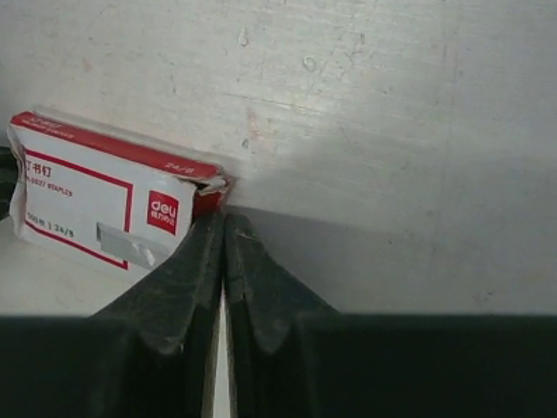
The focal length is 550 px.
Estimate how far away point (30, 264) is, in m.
0.194
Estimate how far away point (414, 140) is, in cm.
12.1
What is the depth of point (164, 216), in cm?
14.5
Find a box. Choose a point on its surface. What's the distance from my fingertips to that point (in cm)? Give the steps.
Where the fingertips would meet: at (223, 224), depth ≈ 14.9 cm
Box: at (111, 199), depth ≈ 15.3 cm
Forward = object depth − fingertip depth = 15.3 − 14.9 = 0.4 cm
Right of the fingertips ≈ -3.1 cm
Down from the fingertips ≈ -0.6 cm
Distance = √(forward² + right² + down²) = √(0.4² + (-3.1)² + (-0.6)²) = 3.2 cm
